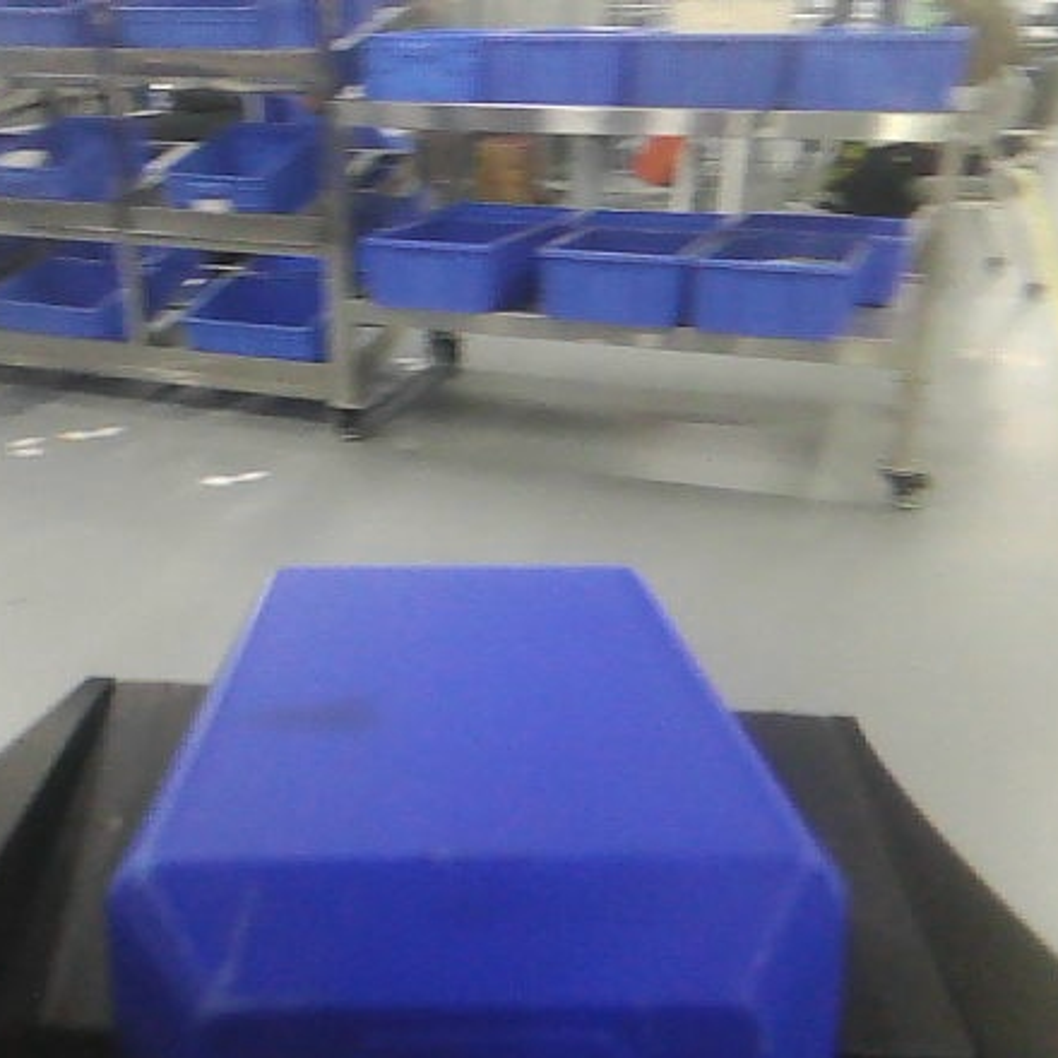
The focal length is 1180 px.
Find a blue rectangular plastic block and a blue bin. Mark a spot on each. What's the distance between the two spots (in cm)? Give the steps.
Blue rectangular plastic block: pixel (465, 854), depth ≈ 7.2 cm
Blue bin: pixel (787, 287), depth ≈ 240.5 cm
Offset across the image ≈ 85.9 cm
Depth offset = 240.5 − 7.2 = 233.3 cm
Distance = √(offset across the image² + depth offset²) = √(85.9² + 233.3²) = 248.6 cm
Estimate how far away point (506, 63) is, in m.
2.513
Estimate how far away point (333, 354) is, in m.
3.048
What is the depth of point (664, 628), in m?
0.105
